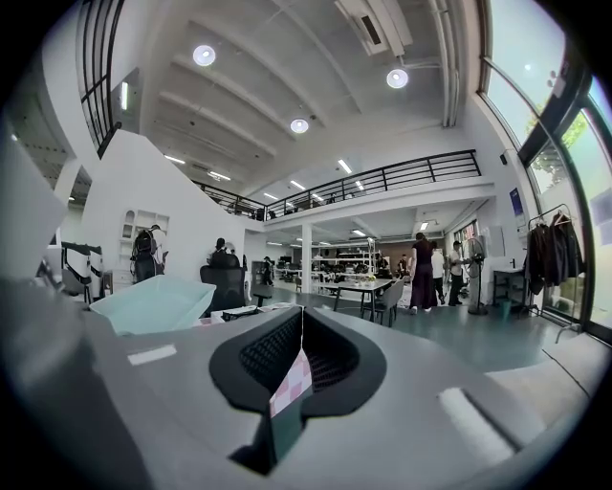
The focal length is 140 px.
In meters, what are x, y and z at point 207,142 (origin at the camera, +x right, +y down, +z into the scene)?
(-4.459, -4.449, 5.092)

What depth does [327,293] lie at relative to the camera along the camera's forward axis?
5149mm

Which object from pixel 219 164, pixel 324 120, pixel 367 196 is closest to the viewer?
pixel 367 196

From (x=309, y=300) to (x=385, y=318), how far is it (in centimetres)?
210.6

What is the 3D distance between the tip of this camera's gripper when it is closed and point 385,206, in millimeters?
3937

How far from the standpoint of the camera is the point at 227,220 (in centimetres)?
379.8

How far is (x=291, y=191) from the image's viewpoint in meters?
8.770

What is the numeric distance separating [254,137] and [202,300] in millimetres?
7258

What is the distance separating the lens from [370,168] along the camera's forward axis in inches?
157.11

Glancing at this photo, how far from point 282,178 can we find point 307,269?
4515 mm

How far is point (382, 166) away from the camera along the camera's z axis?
147.20 inches

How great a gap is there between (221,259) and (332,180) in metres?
7.369

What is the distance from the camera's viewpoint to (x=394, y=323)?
2105 mm

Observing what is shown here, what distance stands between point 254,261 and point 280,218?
2.617 m

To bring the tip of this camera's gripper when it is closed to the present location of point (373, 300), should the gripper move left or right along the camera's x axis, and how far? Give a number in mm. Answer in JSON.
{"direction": "right", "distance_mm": 894}

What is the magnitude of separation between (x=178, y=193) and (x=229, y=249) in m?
1.950

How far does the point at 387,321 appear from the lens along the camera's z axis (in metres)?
2.275

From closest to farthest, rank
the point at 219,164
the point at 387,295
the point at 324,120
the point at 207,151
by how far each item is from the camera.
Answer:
the point at 387,295 < the point at 324,120 < the point at 207,151 < the point at 219,164

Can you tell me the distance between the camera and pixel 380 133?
3.741m

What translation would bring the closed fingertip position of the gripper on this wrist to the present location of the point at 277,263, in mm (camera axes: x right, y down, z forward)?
(-1443, 1204, 7256)

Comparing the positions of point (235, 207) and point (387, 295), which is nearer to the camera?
point (387, 295)

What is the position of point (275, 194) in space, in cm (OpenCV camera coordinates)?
(-195.2, -293.7, 912.6)

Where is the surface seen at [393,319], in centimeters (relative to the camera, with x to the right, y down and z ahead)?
(165.9, 150.6, 227.6)

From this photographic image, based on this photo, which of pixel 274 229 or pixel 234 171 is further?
pixel 234 171

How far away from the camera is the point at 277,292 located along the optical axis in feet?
16.088

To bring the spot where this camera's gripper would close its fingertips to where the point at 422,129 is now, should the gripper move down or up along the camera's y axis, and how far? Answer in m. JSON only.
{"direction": "up", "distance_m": 3.321}
